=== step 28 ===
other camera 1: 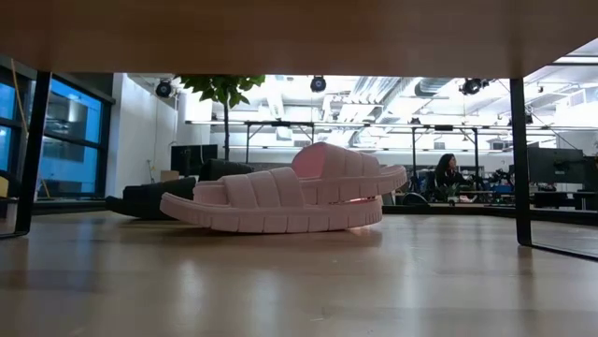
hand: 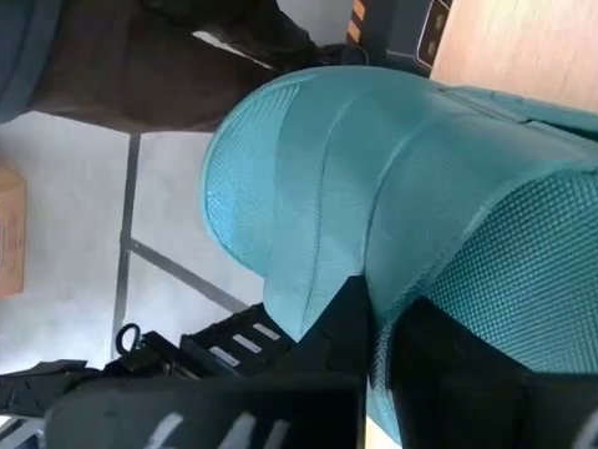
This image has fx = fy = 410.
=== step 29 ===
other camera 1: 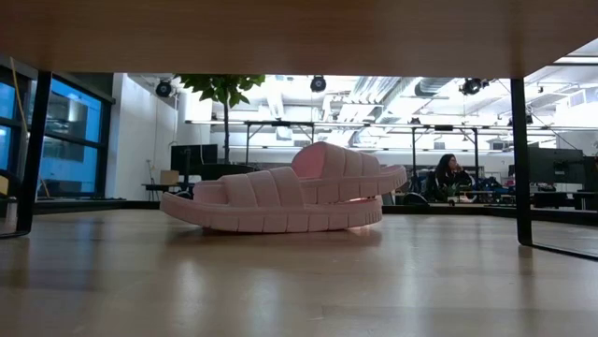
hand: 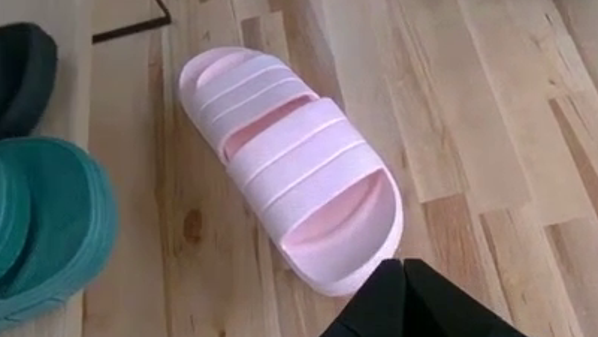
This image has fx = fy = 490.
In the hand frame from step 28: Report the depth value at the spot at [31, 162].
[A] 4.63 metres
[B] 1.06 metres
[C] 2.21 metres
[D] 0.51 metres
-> [C]
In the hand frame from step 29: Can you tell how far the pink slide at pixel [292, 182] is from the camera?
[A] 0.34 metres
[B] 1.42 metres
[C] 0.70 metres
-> [A]
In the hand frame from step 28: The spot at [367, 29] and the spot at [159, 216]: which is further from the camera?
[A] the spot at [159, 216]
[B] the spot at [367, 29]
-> [A]
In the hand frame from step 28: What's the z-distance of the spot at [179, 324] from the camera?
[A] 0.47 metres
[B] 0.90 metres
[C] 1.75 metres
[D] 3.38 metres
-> [C]
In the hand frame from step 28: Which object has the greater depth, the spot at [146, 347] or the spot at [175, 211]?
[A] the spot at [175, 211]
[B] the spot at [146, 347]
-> [A]
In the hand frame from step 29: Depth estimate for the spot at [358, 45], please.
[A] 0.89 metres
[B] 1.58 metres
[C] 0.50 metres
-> [C]
